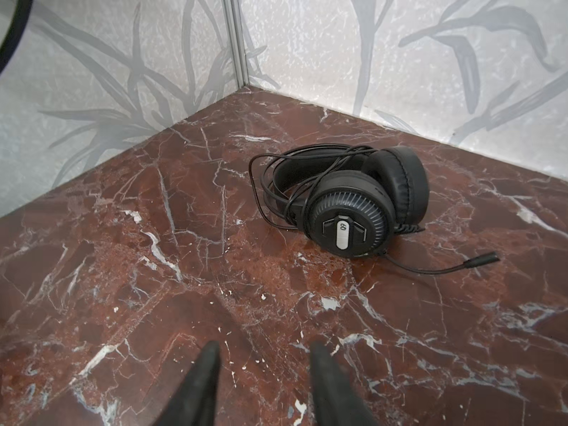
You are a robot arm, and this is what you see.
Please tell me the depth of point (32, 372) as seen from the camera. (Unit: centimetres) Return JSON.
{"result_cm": 24.3}
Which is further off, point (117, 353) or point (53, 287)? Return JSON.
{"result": "point (53, 287)"}
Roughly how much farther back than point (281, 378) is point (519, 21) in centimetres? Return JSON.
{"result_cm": 12.9}
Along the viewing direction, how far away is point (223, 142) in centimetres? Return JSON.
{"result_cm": 52.6}
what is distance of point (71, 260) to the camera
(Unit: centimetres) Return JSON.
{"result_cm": 33.9}
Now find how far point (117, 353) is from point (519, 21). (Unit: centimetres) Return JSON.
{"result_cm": 65.7}
